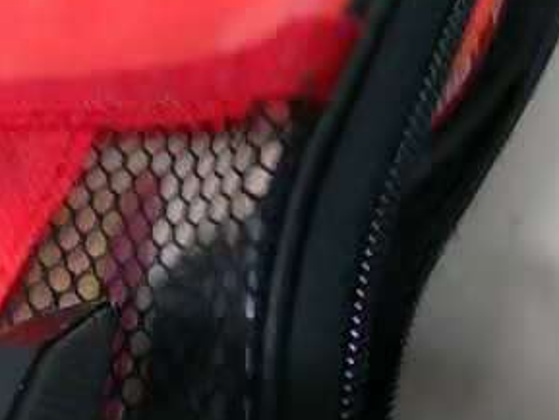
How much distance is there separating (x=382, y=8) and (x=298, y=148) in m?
0.024

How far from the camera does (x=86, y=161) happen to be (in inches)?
4.51

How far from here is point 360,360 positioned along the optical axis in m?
0.098

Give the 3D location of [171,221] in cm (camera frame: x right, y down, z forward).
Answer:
(-1.5, 0.2, 10.6)

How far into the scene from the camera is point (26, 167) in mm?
118

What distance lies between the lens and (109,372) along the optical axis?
0.095 m

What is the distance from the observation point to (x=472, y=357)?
11.9 centimetres

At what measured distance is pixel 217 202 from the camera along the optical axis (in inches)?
4.10

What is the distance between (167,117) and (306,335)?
0.127 feet

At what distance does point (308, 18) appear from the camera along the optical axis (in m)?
0.110

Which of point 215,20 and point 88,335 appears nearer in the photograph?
point 88,335

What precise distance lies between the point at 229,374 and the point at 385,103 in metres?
0.042

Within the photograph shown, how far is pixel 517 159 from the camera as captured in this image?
0.132 metres

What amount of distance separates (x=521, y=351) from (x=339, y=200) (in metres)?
0.041

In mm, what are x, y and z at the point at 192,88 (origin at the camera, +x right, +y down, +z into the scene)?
(-13, -18, 111)

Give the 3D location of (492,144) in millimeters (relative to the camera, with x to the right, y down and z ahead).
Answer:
(37, -11, 132)

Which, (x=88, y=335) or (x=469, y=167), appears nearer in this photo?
(x=88, y=335)

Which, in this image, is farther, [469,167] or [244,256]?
[469,167]

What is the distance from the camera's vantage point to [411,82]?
107mm

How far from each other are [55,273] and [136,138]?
23 millimetres

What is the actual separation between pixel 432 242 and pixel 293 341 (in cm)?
4.2
